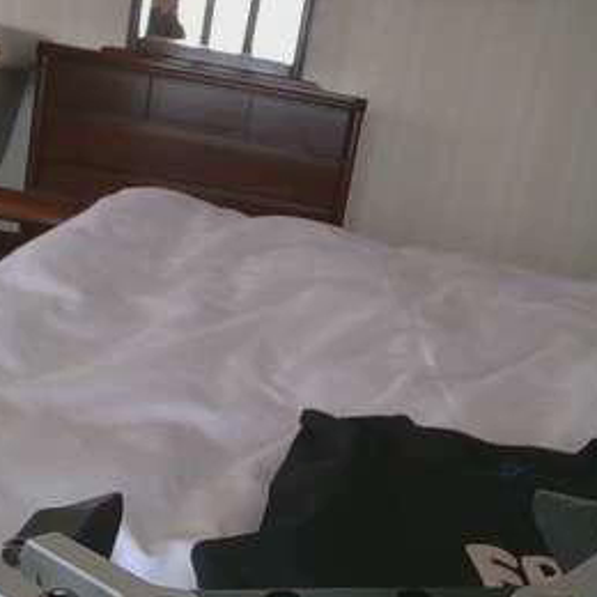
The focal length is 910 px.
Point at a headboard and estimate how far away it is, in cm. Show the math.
Pixel: (256, 143)
Edges: (35, 118), (355, 151)
Size in pixels = √((355 - 35)² + (151 - 118)²) = 322 px
True size ≈ 112.4 cm
Depth = focal length × true size / size in pixels = 910 × 112.4 / 322 = 317.7 cm
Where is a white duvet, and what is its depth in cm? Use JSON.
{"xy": [143, 354], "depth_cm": 79.1}
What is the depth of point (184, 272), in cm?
118.0
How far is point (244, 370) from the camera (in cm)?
81.6
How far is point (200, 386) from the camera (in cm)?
74.6
